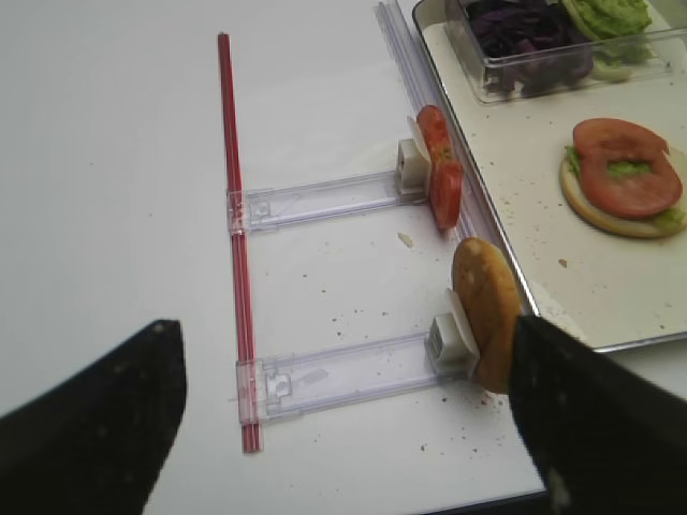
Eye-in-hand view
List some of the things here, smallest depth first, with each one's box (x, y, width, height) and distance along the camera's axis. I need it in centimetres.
- round bread slice: [452, 238, 70, 156]; 27.1 cm
- white plastic block: [427, 289, 53, 88]; 29.6 cm
- red rod: [218, 33, 44, 421]; 31.5 cm
- tomato slice: [429, 161, 34, 69]; 35.1 cm
- metal tray: [413, 0, 274, 351]; 35.3 cm
- round bread slice: [559, 147, 128, 91]; 36.3 cm
- tomato slice: [418, 105, 37, 59]; 37.1 cm
- white plastic block: [396, 138, 36, 56]; 38.0 cm
- tomato slice: [573, 118, 110, 101]; 39.0 cm
- clear plastic container: [445, 0, 242, 104]; 45.8 cm
- green lettuce: [561, 0, 91, 72]; 46.6 cm
- shredded purple cabbage: [466, 0, 128, 95]; 47.1 cm

